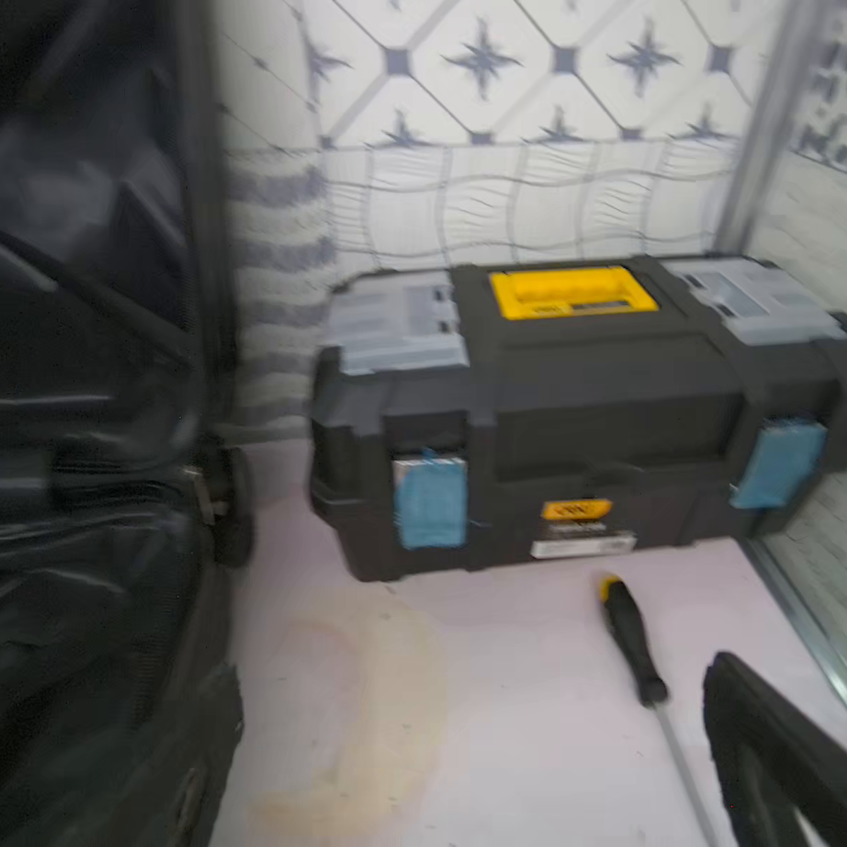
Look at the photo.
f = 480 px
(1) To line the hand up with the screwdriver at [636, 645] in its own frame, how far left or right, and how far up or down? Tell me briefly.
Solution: Move 12.1 cm to the right and 20.0 cm down.
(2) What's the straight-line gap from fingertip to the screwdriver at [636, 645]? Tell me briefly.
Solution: I'd put it at 29.1 cm.
